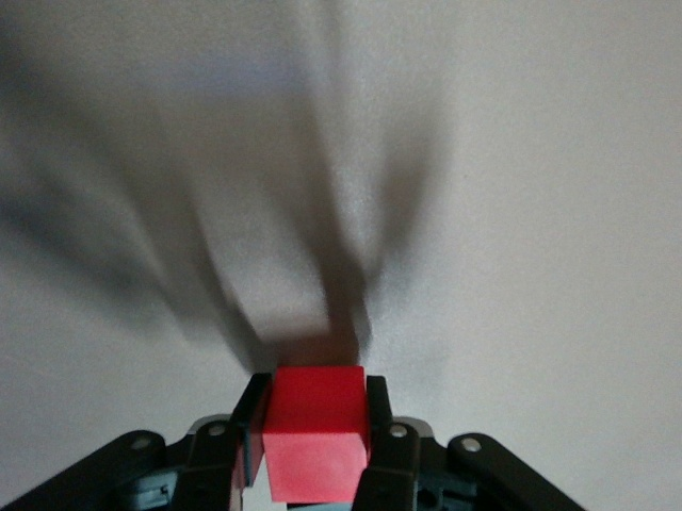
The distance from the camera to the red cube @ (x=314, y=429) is 13 cm.
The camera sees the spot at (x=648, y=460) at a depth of 24 cm.
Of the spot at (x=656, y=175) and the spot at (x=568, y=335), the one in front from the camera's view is the spot at (x=656, y=175).
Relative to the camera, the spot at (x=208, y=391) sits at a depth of 17 cm.
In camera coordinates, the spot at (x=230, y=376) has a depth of 17 cm.
